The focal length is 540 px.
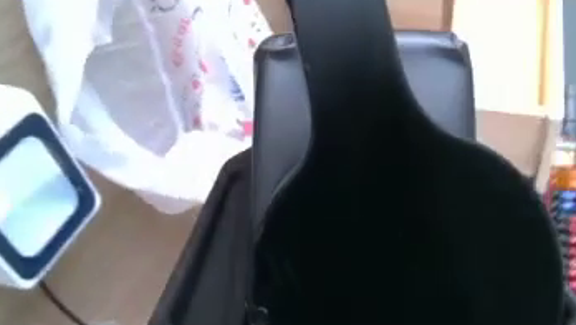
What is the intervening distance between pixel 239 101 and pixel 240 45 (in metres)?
0.07

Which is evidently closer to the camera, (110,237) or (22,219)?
(22,219)

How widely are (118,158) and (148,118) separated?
10.6cm

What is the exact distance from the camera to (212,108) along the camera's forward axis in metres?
0.58

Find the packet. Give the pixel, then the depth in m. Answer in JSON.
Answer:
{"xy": [207, 57], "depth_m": 0.541}

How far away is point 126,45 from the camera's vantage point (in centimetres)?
54.1

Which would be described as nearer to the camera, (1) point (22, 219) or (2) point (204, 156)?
(1) point (22, 219)

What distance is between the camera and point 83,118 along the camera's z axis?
1.587ft

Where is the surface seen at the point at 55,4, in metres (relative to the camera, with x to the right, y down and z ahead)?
(-0.161, -0.110, 0.384)

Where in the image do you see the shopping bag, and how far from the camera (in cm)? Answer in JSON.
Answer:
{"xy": [153, 83], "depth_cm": 59.0}

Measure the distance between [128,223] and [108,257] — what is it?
0.04 meters

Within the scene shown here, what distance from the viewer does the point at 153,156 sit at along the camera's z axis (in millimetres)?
578

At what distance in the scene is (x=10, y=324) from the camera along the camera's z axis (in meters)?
0.46

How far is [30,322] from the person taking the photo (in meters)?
0.48

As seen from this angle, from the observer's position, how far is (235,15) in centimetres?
49.1

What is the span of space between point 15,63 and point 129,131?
6.27 inches

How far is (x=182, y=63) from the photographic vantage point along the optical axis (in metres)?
0.59

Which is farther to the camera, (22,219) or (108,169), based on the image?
(108,169)

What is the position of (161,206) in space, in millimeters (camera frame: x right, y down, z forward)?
(-125, 43, 537)
